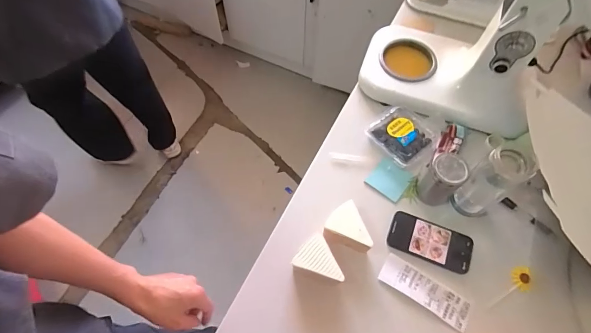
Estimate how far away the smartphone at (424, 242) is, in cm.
63.8
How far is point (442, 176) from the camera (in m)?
0.617
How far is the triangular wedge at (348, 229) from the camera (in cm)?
63.0
